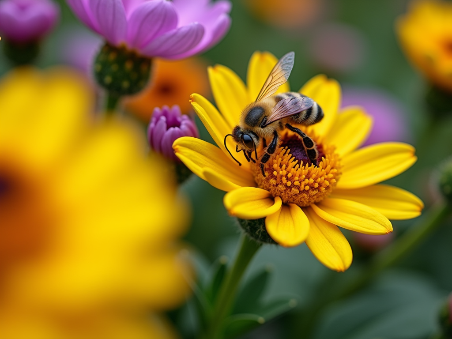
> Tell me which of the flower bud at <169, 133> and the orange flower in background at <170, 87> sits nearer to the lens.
the flower bud
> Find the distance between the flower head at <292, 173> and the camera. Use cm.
11.7 cm
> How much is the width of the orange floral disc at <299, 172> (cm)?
1.3 cm
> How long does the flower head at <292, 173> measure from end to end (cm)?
3.9 cm
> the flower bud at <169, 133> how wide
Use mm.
8 mm
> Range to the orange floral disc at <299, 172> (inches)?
4.6 in
